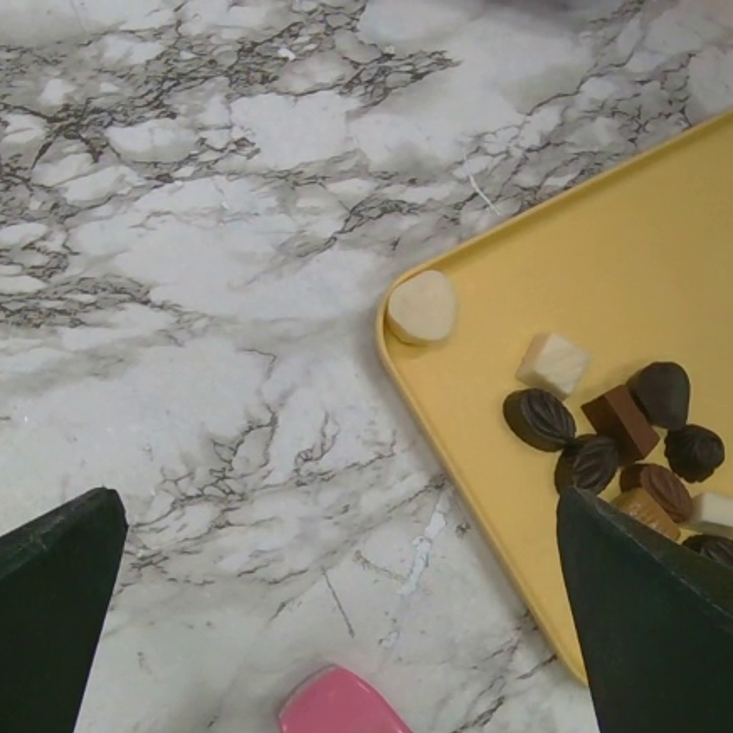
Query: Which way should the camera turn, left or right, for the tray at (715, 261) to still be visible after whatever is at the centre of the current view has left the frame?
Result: right
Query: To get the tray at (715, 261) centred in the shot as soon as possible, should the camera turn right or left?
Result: right
